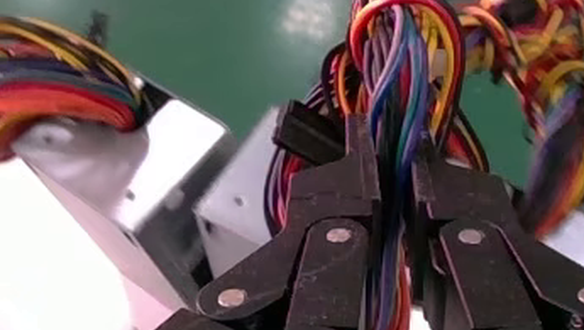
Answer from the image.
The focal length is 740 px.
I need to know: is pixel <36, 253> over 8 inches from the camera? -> yes
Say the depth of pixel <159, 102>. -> 13.5 inches
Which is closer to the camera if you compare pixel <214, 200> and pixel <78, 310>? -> pixel <214, 200>
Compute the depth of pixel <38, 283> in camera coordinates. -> 18.0 inches
